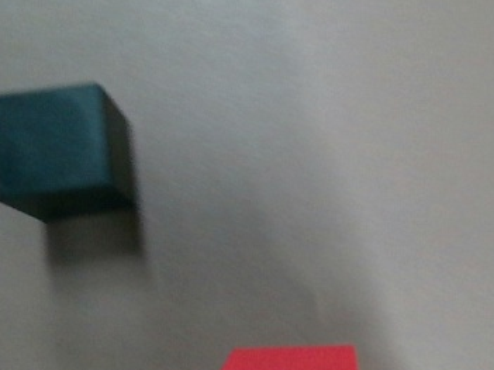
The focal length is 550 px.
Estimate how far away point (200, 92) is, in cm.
21.0
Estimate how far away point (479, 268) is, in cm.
20.5
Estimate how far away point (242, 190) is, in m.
0.204
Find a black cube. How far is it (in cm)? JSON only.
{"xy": [59, 138], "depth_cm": 17.0}
